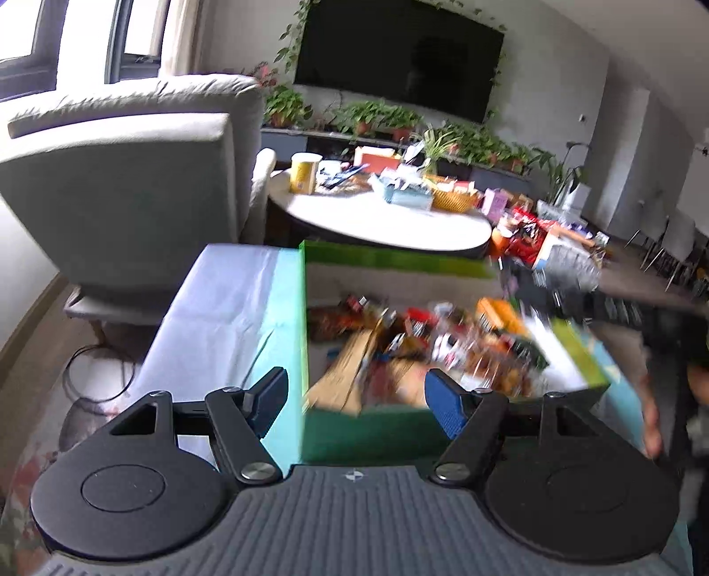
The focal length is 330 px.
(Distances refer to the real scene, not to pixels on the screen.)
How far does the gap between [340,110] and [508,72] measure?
1546 millimetres

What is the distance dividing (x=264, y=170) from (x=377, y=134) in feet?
5.699

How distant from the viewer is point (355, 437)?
0.649 ft

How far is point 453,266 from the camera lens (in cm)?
38.0

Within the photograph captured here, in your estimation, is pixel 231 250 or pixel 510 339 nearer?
pixel 510 339

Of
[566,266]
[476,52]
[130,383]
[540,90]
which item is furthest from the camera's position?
[540,90]

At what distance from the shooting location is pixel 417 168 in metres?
1.282

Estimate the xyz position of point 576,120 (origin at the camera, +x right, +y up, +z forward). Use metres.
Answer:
(2.296, 1.811, 2.483)

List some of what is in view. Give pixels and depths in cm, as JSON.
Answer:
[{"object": "round white table", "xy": [377, 217], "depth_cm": 89.9}, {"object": "green-rimmed box", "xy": [390, 259], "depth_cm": 36.3}, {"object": "grey armchair", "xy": [132, 177], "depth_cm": 43.9}]

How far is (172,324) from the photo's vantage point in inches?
11.74

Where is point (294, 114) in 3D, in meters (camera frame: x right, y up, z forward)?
(-0.424, 1.308, 2.107)

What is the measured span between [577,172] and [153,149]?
3588mm

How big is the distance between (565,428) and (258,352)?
0.265 meters

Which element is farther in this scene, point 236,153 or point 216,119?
point 236,153

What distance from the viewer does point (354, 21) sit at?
1.829 metres

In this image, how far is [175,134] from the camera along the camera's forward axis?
0.400m

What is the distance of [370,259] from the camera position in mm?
359

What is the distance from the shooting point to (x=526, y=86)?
2.252 meters
